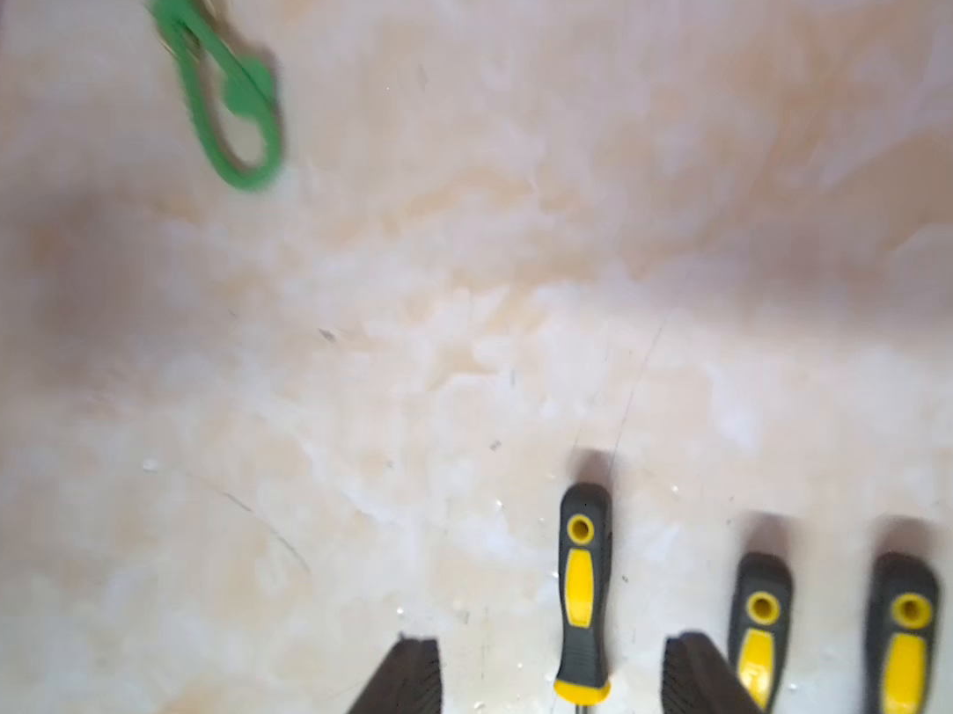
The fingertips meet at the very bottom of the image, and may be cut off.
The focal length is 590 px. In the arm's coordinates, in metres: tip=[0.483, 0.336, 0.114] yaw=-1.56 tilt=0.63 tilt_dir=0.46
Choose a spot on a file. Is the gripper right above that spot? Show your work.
File: pixel (582, 607)
Going straight down, the gripper lands at: (635, 551)
Error right in the image: about -0.014 m
Error up in the image: about -0.014 m
Image right, in the arm's axes = (cos(yaw), sin(yaw)) = (cos(-1.56), sin(-1.56)) = (0.011, -1.000)
Image up, in the arm's axes = (-sin(yaw), cos(yaw)) = (1.000, 0.011)
Move = error right * image right + error up * image up = -0.014 * (0.011, -1.000) + (-0.014) * (1.000, 0.011) = (-0.014, 0.014) m
New position = tip + move = (0.483, 0.336) + (-0.014, 0.014) = (0.469, 0.350) m
Distance to move = sqrt((-0.014)^2 + 0.014^2) = 0.01980 m
Lined up (within 0.02 m)? 0.01980 < 0.02, so yes
